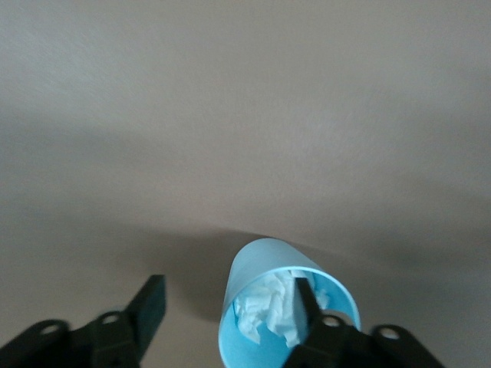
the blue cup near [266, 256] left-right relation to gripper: right
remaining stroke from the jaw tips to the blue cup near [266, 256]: 2 centimetres
